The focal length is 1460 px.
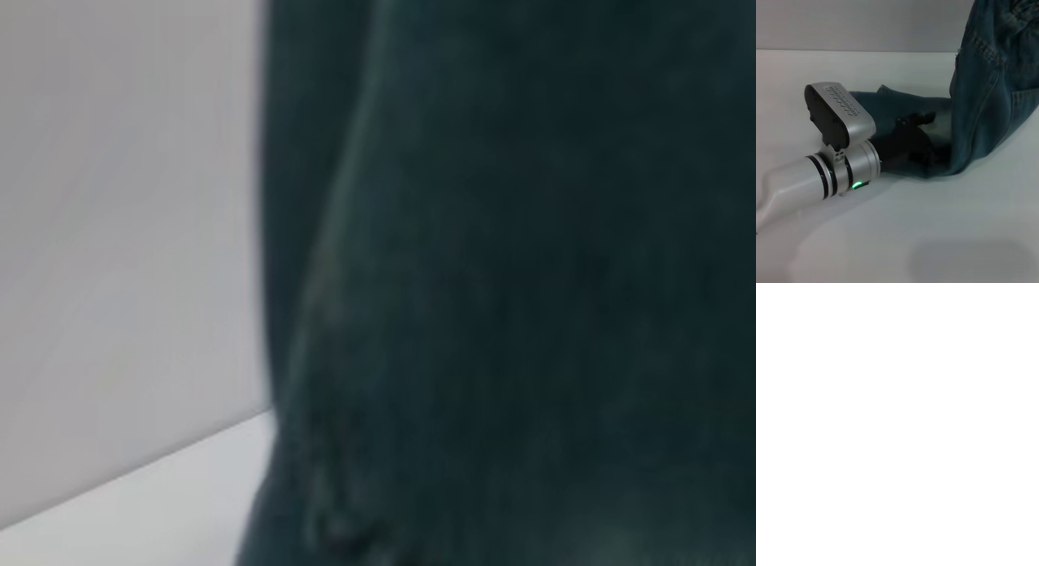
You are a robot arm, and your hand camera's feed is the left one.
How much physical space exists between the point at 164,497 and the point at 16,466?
0.151 feet

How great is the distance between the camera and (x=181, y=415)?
45.2 centimetres

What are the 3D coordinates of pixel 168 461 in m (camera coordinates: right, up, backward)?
(-0.063, -0.054, -0.451)

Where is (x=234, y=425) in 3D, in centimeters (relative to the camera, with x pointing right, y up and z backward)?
(-4.6, -4.6, -47.3)

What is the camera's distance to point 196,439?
0.46 metres

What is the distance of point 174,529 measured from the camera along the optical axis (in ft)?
1.36

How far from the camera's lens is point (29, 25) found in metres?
0.38

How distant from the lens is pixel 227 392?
46.5 cm

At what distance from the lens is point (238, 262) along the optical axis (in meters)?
0.46

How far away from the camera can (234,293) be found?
458mm

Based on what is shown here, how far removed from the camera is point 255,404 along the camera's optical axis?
0.48m

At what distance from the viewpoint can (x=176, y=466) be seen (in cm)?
44.8

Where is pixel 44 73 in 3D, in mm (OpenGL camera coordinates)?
(-86, 55, -382)
